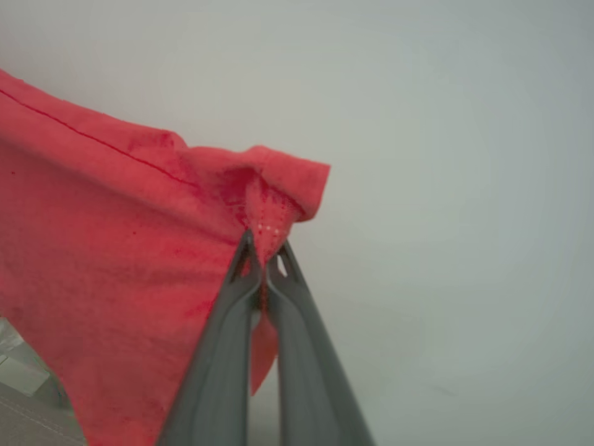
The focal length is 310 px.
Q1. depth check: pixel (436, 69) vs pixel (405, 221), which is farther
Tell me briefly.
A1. Of pixel (436, 69) and pixel (405, 221), the one with the larger depth is pixel (405, 221).

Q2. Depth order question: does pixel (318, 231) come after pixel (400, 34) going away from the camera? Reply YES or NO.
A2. YES

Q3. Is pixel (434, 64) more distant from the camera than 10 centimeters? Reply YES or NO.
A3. YES

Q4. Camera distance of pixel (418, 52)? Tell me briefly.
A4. Measured from the camera, pixel (418, 52) is 19.8 centimeters away.

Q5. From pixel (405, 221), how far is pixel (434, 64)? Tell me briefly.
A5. A string stretched from pixel (405, 221) to pixel (434, 64) would measure 10.9 centimeters.

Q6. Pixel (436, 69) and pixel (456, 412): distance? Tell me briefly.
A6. Pixel (436, 69) and pixel (456, 412) sit about 32.0 centimeters from each other.

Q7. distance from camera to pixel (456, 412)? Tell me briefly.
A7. The camera sees pixel (456, 412) at a depth of 32.1 centimeters.

